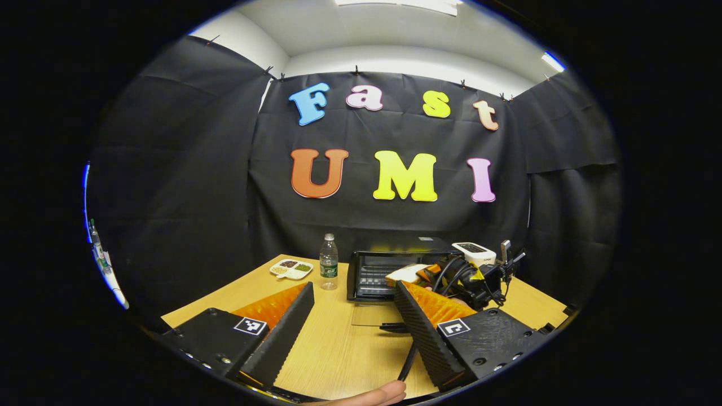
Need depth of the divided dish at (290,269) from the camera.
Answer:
0.602 m
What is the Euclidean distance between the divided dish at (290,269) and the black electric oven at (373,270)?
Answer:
0.304 m
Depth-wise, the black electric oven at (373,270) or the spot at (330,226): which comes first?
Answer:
The black electric oven at (373,270)
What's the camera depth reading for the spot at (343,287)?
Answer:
0.541 m
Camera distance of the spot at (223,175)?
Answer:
0.644 m
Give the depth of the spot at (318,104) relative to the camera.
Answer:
0.866 m
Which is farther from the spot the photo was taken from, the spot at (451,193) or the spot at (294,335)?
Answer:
The spot at (451,193)
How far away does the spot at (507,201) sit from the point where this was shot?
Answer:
0.781 m
